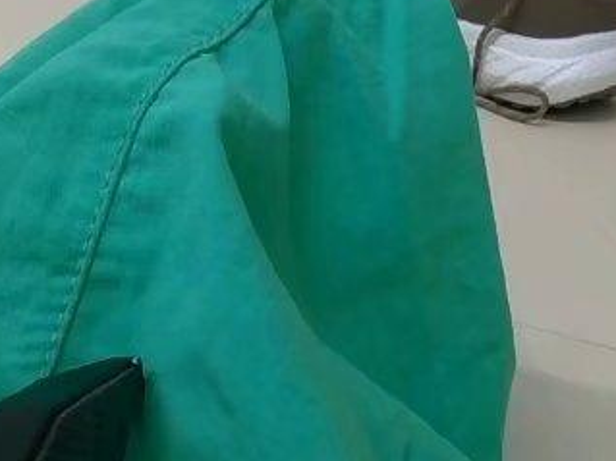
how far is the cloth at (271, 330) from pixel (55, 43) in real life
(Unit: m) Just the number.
0.080
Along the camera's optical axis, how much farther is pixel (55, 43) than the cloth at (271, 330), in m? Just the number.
0.046
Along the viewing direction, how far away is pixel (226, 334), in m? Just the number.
0.104
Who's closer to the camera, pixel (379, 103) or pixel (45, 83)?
pixel (45, 83)
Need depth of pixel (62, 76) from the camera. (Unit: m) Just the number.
0.128
